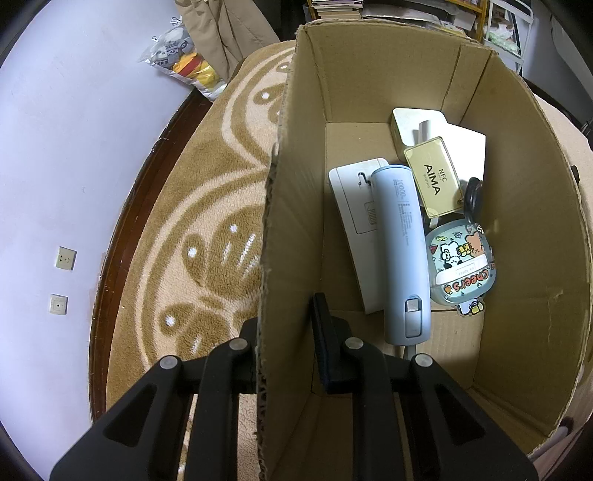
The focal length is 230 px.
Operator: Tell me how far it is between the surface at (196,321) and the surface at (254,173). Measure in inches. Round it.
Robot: 6 inches
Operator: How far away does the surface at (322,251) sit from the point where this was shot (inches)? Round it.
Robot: 7 inches
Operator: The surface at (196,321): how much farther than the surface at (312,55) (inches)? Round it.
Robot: 3 inches
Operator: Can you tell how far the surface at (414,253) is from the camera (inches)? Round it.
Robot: 4 inches
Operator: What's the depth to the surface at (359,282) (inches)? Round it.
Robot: 6 inches
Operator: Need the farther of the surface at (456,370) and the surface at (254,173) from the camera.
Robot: the surface at (254,173)
